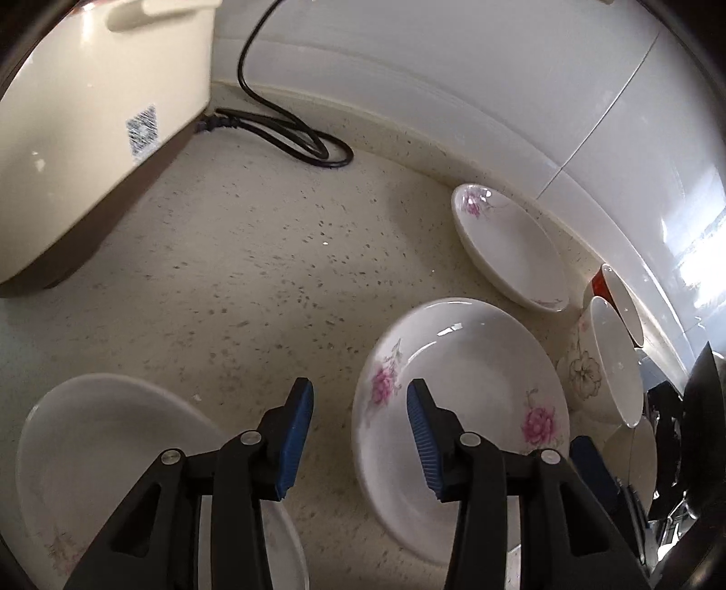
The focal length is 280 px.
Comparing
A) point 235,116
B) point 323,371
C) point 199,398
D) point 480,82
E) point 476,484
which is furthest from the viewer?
point 235,116

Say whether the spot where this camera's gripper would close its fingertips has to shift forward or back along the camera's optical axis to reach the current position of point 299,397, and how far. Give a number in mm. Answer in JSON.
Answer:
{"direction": "back", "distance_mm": 32}

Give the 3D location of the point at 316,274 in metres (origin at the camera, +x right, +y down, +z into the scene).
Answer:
(-0.023, -0.016, 0.152)

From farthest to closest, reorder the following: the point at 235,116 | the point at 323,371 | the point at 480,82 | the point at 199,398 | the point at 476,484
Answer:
1. the point at 235,116
2. the point at 480,82
3. the point at 323,371
4. the point at 199,398
5. the point at 476,484

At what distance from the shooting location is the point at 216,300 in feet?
0.413

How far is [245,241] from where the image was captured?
0.147 metres

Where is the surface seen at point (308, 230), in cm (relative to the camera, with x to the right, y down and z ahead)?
(-3.1, -4.4, 16.5)

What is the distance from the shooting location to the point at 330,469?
106mm

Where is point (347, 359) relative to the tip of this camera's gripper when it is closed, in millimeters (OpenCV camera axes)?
(-6, -8, 3)

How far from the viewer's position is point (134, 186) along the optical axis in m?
0.138

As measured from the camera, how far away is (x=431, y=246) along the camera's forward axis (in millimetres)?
193

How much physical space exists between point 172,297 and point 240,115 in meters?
0.175

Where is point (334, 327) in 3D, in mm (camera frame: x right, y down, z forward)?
(-12, 12, 140)

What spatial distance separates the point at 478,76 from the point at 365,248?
0.561 ft

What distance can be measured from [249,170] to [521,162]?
23.1 cm

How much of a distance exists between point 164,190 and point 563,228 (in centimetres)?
36.6

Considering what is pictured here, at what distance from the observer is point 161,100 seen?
4.29 inches

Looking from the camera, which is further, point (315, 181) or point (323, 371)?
point (315, 181)

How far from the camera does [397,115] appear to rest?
19.9cm

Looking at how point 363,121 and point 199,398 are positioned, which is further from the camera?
point 363,121

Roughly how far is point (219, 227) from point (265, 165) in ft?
0.227

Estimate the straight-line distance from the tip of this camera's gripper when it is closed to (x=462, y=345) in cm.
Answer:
5.7

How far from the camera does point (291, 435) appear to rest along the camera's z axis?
0.080m

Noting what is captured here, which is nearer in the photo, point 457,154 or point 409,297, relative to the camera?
point 409,297

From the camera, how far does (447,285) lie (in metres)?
0.179

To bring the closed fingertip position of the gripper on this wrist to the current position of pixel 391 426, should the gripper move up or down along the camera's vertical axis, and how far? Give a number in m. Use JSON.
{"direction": "down", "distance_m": 0.022}

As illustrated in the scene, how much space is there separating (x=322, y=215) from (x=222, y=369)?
0.369ft
